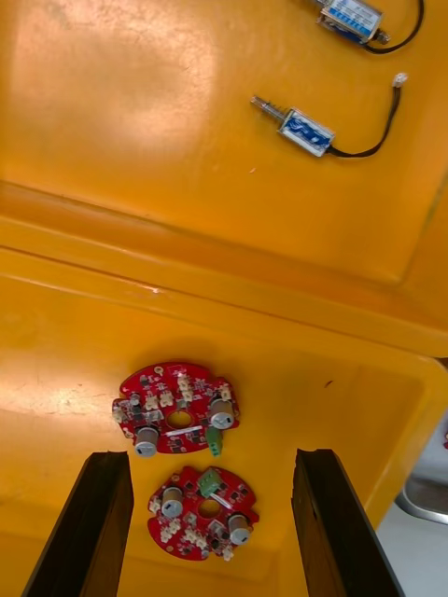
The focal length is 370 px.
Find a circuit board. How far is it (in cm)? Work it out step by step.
Location: (195, 535)
Opposite edges: (152, 512), (258, 515)
Span in the image = sqrt((258 - 152)^2 + (515 - 512)^2) = 106 px
Physical span: about 9.1 cm
Depth = focal length * physical span / span in the image = 370 * 9.1 / 106 = 31.8 cm
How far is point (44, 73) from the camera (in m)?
0.213
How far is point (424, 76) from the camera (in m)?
0.211
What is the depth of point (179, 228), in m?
0.240
